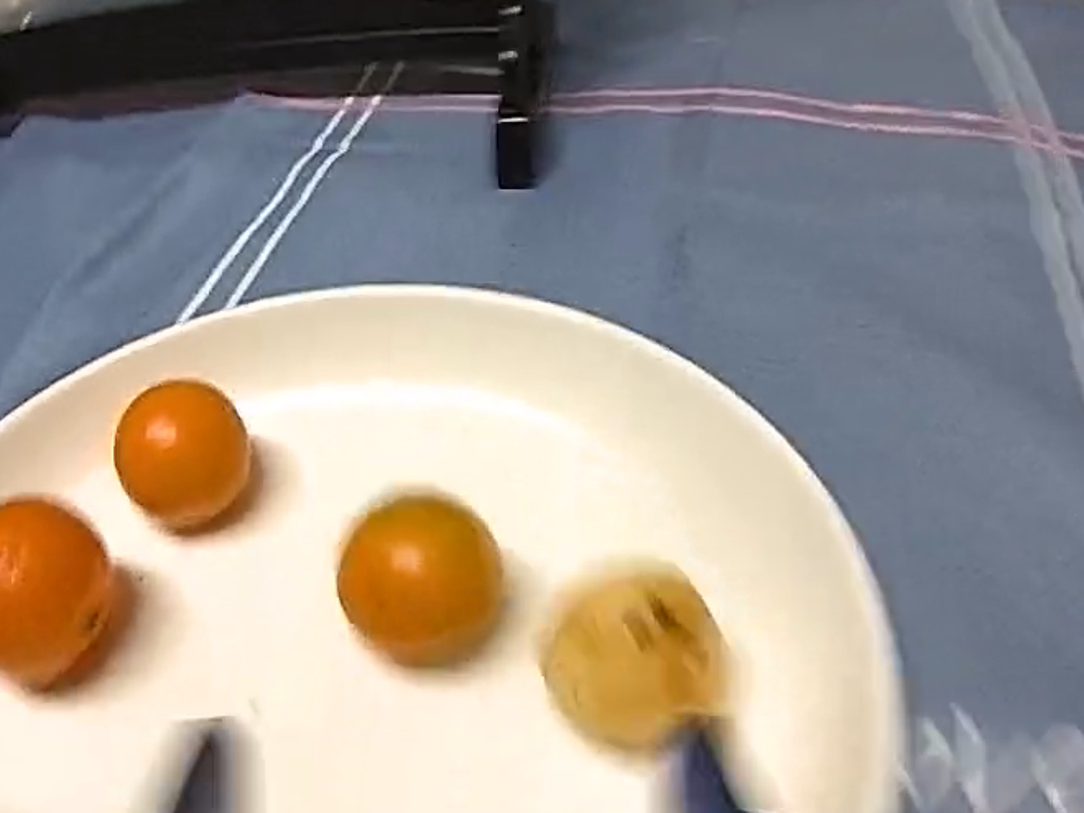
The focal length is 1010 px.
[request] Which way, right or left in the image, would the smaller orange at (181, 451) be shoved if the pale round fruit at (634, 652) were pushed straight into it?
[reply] left
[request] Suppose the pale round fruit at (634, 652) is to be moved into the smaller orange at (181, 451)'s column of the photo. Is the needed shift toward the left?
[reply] yes
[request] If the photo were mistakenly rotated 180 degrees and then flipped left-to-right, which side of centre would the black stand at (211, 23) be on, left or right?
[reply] left
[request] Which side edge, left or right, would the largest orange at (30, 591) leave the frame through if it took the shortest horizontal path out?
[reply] left
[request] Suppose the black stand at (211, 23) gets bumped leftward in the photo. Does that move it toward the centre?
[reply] no
